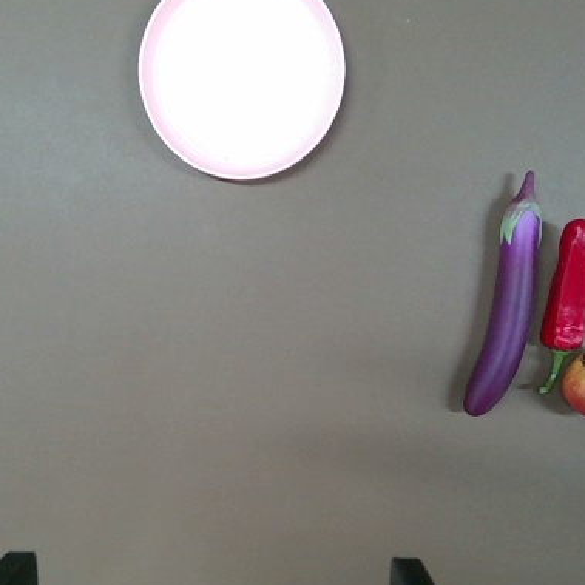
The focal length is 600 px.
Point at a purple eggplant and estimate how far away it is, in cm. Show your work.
Pixel: (510, 324)
Opposite edges: (487, 410), (533, 190)
Span in pixels = √((533 - 487)² + (410 - 190)²) = 225 px
Physical span ≈ 22.5 cm
Distance from the camera = focal length · physical span / span in pixels = 600 · 22.5 / 225 = 60.0 cm
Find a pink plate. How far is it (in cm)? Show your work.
Pixel: (241, 70)
Opposite edges: (141, 84), (343, 84)
Span in pixels = 343 - 141 = 202 px
Physical span ≈ 19.6 cm
Distance from the camera = focal length · physical span / span in pixels = 600 · 19.6 / 202 = 58.2 cm
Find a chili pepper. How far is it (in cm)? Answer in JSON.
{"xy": [564, 324], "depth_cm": 59.7}
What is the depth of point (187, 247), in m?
0.628
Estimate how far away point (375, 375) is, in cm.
65.1
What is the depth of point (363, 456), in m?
0.668
